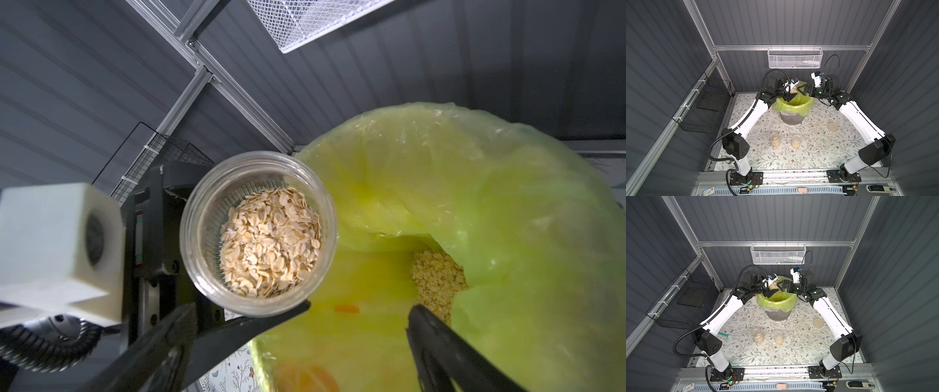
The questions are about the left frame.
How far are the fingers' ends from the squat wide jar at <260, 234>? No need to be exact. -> That's about 5 cm.
